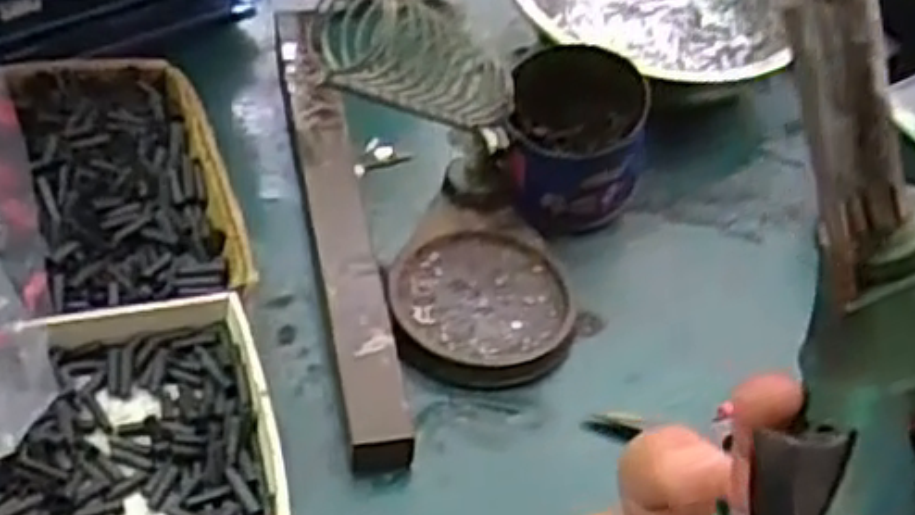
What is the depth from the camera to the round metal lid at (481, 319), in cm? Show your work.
Opposite edges: (389, 308), (574, 308)
Physical span across the view ≈ 6.5 cm
Apparent span = 574 − 389 = 185 px
Focal length ≈ 1170 px
Depth = focal length × physical span / apparent span = 1170 × 6.5 / 185 = 41.1 cm
